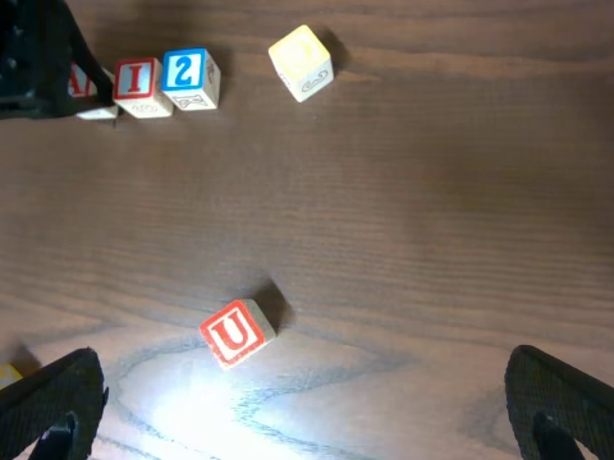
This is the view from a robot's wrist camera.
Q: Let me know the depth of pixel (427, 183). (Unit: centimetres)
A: 26.6 cm or so.
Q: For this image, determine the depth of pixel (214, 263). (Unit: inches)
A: Maybe 11.0 in.
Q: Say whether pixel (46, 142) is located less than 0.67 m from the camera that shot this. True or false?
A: True.
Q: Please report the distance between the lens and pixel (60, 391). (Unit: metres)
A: 0.081 m, roughly.
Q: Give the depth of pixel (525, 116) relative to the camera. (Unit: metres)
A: Depth: 0.263 m.
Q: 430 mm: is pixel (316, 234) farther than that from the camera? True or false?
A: False.
